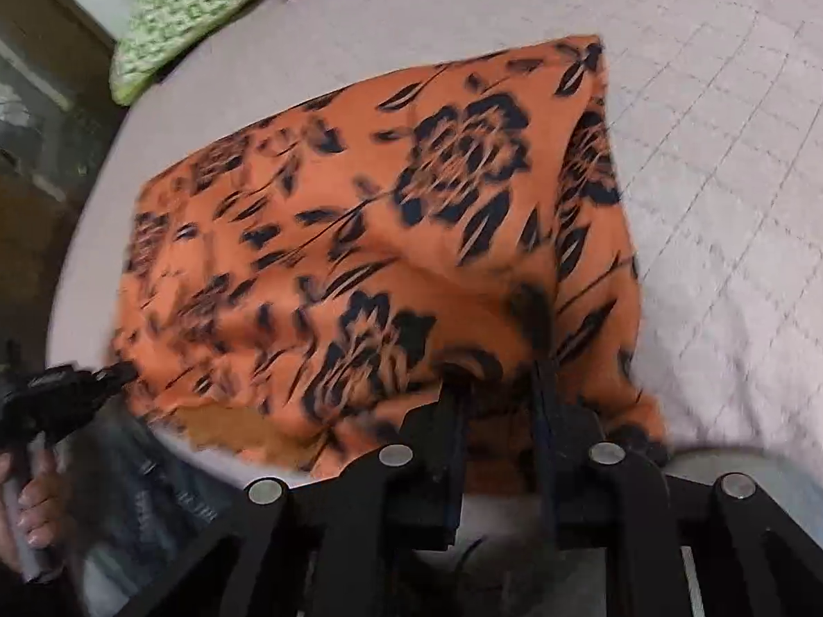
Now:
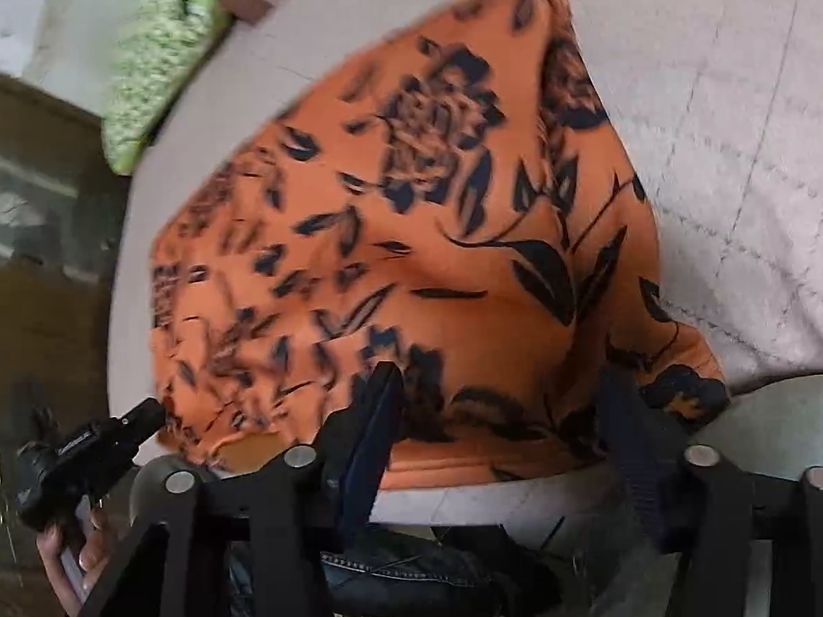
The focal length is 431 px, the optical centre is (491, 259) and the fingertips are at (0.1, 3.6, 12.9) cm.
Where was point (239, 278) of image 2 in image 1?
[225, 245]
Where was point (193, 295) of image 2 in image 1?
[176, 250]
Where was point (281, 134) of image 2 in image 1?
[308, 123]
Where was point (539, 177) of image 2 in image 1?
[548, 228]
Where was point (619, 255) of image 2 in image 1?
[603, 323]
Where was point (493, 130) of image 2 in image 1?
[517, 175]
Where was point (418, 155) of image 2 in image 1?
[439, 178]
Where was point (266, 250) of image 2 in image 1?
[262, 227]
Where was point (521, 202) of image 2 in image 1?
[526, 243]
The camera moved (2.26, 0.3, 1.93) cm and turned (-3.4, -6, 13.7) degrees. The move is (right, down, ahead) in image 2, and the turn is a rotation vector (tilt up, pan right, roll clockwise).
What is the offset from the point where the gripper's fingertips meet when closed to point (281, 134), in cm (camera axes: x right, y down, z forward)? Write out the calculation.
In image 1: (308, 123)
Lens distortion: too large to triangulate
Depth by eye ≈ 22.7 cm
Right of the camera ≈ -12.5 cm
Down from the camera ≈ -7.5 cm
Offset = (right, down, depth) − fingertips = (-12.5, -7.5, 22.7) − (0.1, 3.6, 12.9) = (-12.6, -11.1, 9.8) cm
Between the fingers? no
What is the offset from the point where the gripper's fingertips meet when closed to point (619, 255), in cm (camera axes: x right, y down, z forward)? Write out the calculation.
In image 1: (603, 323)
Lens distortion: small
With the camera's turn undone = (603, 323) rotated by (3.4, 6, -13.7) degrees = (661, 264)
Shift in x = 661 − 619 = 42 px
Pixels from centre = 661 − 491 = 170 px
Depth = (focal length × move right − pixels from centre × move ahead) / shift = (431 × 2.26 − 170 × 1.93) / 42 = (974.06 − 328.1) / 42 = 645.96 / 42 = 15.4 cm
Right of the camera = (x − centre x) × depth / focal length = (619 − 491) × 15.4 / 431 = 4.6 cm
Down from the camera = (y − centre y) × depth / focal length = (255 − 259) × 15.4 / 431 = -0.1 cm
Offset = (right, down, depth) − fingertips = (4.6, -0.1, 15.4) − (0.1, 3.6, 12.9) = (4.5, -3.7, 2.5) cm
Between the fingers? no
